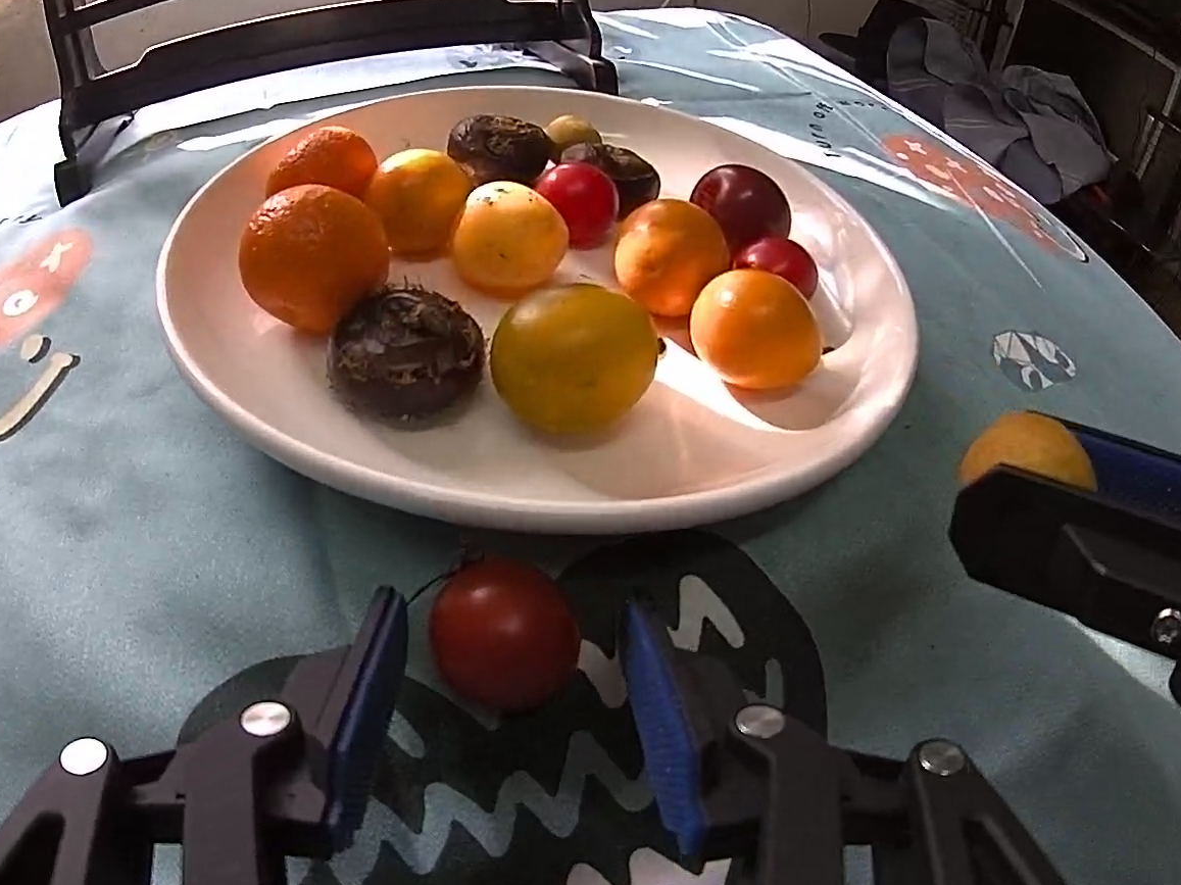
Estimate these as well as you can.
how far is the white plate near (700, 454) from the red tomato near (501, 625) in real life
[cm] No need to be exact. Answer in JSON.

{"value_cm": 8}

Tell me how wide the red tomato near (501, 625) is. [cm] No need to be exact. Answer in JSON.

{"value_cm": 3}

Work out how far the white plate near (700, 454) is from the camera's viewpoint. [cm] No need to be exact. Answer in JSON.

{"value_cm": 16}

